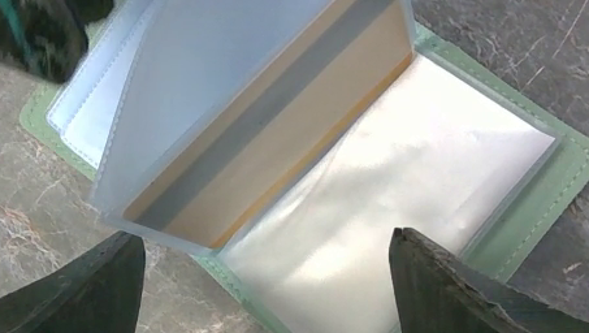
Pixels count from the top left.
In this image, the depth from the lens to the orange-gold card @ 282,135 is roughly 14.9 cm.
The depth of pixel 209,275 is 18.6 cm.
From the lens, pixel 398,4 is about 14.6 cm away.
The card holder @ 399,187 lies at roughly 16.9 cm from the camera.
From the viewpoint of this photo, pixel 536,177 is 18.0 cm away.
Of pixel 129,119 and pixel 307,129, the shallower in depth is pixel 307,129.
